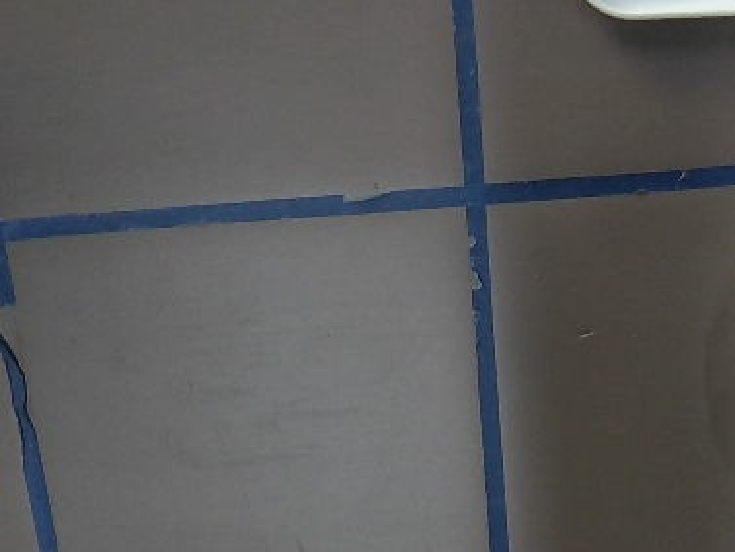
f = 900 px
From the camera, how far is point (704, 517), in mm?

449 mm

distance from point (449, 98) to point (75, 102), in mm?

180 mm

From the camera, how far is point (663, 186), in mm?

427 mm

